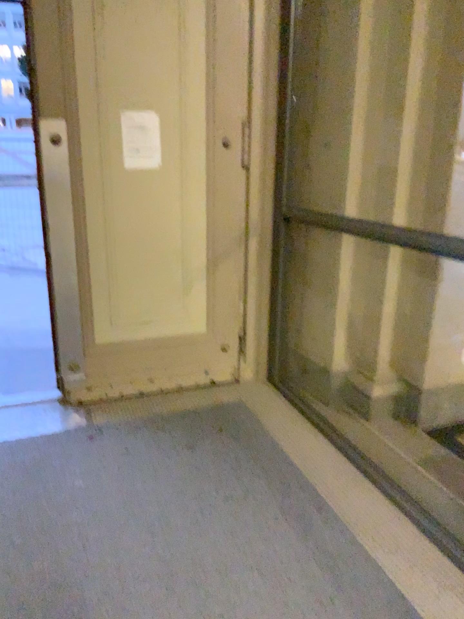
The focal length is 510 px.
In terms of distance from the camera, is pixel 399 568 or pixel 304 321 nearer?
pixel 399 568

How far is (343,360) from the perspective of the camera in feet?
10.1

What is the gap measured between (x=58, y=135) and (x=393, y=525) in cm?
244

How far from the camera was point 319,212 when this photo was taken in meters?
3.08

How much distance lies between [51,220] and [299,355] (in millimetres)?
1701

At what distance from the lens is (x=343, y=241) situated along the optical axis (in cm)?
295

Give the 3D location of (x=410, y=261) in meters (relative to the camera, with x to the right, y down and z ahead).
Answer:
(0.98, -0.23, 2.79)

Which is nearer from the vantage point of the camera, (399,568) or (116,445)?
(399,568)

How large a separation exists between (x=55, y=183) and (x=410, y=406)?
2283 mm

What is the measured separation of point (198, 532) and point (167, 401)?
117 cm

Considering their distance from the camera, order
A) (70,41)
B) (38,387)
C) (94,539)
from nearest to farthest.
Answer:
1. (94,539)
2. (70,41)
3. (38,387)

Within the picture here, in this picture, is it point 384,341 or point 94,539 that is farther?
point 384,341

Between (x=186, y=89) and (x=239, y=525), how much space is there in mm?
2228

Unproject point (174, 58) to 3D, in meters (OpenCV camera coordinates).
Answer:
(-0.31, -1.32, 2.76)

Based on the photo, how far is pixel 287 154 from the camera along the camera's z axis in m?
3.06

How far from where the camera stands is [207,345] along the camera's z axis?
10.6 ft

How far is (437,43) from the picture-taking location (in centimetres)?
252

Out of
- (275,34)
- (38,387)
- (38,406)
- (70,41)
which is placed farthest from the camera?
(38,387)

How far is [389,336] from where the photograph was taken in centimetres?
290

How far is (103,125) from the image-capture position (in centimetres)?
273

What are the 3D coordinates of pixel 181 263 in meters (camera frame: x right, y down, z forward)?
(-0.30, -0.23, 3.06)

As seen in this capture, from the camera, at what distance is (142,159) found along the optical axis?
2842 millimetres

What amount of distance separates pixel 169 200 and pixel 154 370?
1.03 m
